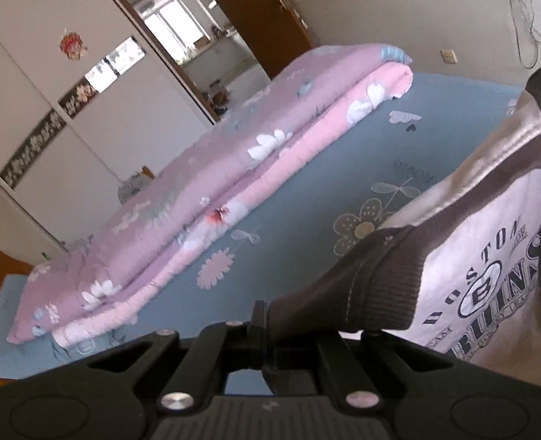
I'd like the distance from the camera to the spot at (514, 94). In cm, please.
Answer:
71.8cm
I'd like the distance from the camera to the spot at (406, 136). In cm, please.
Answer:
86.8cm
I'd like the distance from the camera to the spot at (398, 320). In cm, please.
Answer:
9.6cm
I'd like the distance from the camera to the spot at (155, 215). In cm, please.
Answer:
96.7cm
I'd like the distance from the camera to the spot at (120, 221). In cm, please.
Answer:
112.9cm
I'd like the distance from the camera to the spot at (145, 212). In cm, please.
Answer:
103.7cm
